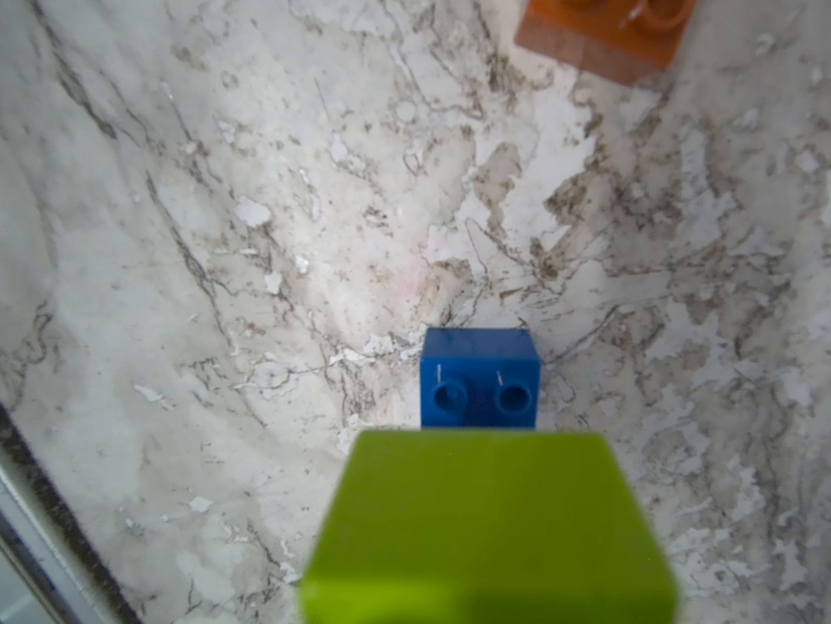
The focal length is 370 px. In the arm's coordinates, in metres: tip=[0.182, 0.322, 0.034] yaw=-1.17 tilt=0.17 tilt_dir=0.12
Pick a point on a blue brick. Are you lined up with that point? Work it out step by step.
Blue brick: at (478, 365)
Where the gripper would land: (459, 437)
Gap right in the image ≈ 0.004 m
Gap up in the image ≈ 0.034 m
Image right, in the arm's axes = (cos(yaw), sin(yaw)) = (cos(-1.17), sin(-1.17)) = (0.390, -0.921)
Image up, in the arm's axes = (-sin(yaw), cos(yaw)) = (0.921, 0.390)
Move = gap right · image right + gap up · image up = 0.004 · (0.390, -0.921) + 0.034 · (0.921, 0.390) = (0.033, 0.010) m
Goal = tip + move = (0.182, 0.322) + (0.033, 0.010) = (0.215, 0.332) m
Distance to move = √(0.033² + 0.010²) = 0.034 m
Lined up (within 0.02 m)? 0.034 ≥ 0.02, so no
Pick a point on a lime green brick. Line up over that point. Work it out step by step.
Lime green brick: at (439, 496)
Where the gripper would land: (459, 437)
Gap right in the image ≈ -0.005 m
Gap up in the image ≈ 0.036 m (as if seen from straight overhead; perspective puts the point's pixel below the landing spot)
Image right, in the arm's axes = (cos(yaw), sin(yaw)) = (cos(-1.17), sin(-1.17)) = (0.390, -0.921)
Image up, in the arm's axes = (-sin(yaw), cos(yaw)) = (0.921, 0.390)
Move = gap right · image right + gap up · image up = -0.005 · (0.390, -0.921) + 0.036 · (0.921, 0.390) = (0.031, 0.019) m
Goal = tip + move = (0.182, 0.322) + (0.031, 0.019) = (0.213, 0.341) m
Distance to move = √(0.031² + 0.019²) = 0.036 m
Lined up before the move (within 0.02 m)? 0.036 ≥ 0.02, so no
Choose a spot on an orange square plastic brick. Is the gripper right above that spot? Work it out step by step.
Orange square plastic brick: at (608, 26)
Where the gripper would land: (459, 437)
Gap right in the image ≈ 0.028 m
Gap up in the image ≈ 0.103 m
Image right, in the arm's axes = (cos(yaw), sin(yaw)) = (cos(-1.17), sin(-1.17)) = (0.390, -0.921)
Image up, in the arm's axes = (-sin(yaw), cos(yaw)) = (0.921, 0.390)
Move = gap right · image right + gap up · image up = 0.028 · (0.390, -0.921) + 0.103 · (0.921, 0.390) = (0.106, 0.014) m
Goal = tip + move = (0.182, 0.322) + (0.106, 0.014) = (0.288, 0.336) m
Distance to move = √(0.106² + 0.014²) = 0.107 m
Lined up (within 0.02 m)? 0.107 ≥ 0.02, so no
